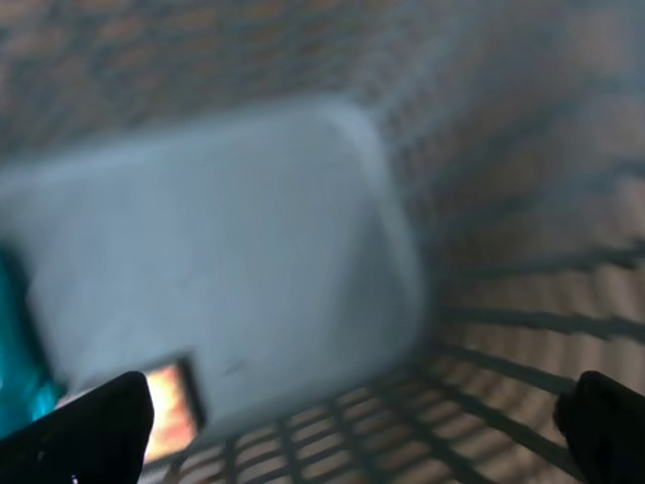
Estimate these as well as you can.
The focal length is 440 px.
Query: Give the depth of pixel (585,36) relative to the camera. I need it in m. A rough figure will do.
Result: 0.17 m
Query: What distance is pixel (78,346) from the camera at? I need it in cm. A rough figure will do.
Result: 30 cm
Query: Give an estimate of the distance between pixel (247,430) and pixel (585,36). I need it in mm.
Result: 301 mm
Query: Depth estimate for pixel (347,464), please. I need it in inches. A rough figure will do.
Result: 9 in
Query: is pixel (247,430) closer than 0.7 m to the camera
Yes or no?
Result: yes
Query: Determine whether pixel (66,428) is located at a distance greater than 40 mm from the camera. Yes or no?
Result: yes
